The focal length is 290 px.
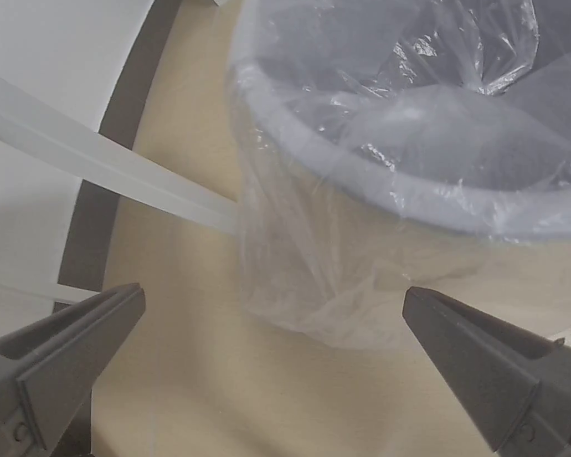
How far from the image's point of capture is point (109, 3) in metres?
0.510

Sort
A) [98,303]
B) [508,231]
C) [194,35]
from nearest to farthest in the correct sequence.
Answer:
[508,231] < [98,303] < [194,35]

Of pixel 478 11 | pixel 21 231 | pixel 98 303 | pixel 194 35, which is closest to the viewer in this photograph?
pixel 98 303

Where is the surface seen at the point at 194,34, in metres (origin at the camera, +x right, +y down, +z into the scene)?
(-0.246, -0.504, 0.619)

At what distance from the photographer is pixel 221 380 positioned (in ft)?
1.149

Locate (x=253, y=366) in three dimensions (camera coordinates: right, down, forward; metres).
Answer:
(-0.035, 0.165, 0.334)

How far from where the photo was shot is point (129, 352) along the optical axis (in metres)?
0.447

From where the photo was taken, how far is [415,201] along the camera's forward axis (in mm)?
65

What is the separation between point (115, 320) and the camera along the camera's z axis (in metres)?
0.080

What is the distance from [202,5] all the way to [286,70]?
824 millimetres

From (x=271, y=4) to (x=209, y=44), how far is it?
0.577 m

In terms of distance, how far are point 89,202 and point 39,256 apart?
0.148 meters

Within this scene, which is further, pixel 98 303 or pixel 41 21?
pixel 41 21

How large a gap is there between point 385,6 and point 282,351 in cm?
34.1

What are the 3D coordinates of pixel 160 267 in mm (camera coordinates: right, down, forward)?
(-202, 71, 454)

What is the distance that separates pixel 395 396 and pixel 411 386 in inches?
0.69

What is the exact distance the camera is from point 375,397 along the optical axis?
0.880 feet

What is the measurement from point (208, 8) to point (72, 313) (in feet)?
2.803

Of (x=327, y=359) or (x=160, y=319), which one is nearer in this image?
(x=327, y=359)

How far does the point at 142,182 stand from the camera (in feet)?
0.673

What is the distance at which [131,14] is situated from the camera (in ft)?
1.887

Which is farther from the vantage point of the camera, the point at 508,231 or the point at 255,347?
the point at 255,347

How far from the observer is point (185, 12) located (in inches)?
27.36
